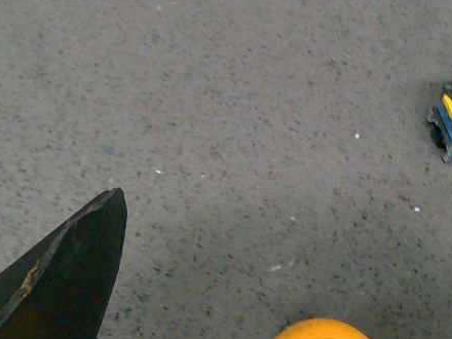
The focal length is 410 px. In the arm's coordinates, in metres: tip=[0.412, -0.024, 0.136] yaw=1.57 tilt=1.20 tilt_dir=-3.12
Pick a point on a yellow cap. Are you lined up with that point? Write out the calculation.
Yellow cap: at (323, 338)
Going straight down, the gripper lands at: (279, 301)
Gap right in the image ~ 0.009 m
Gap up in the image ~ -0.027 m
Image right, in the arm's axes = (cos(yaw), sin(yaw)) = (cos(1.57), sin(1.57)) = (0.001, 1.000)
Image up, in the arm's axes = (-sin(yaw), cos(yaw)) = (-1.000, 0.001)
Move = gap right * image right + gap up * image up = 0.009 * (0.001, 1.000) + (-0.027) * (-1.000, 0.001) = (0.027, 0.009) m
Goal = tip + move = (0.412, -0.024) + (0.027, 0.009) = (0.439, -0.015) m
Distance to move = sqrt(0.027**2 + 0.009**2) = 0.028 m
Lined up (within 0.02 m)? 0.028 >= 0.02, so no
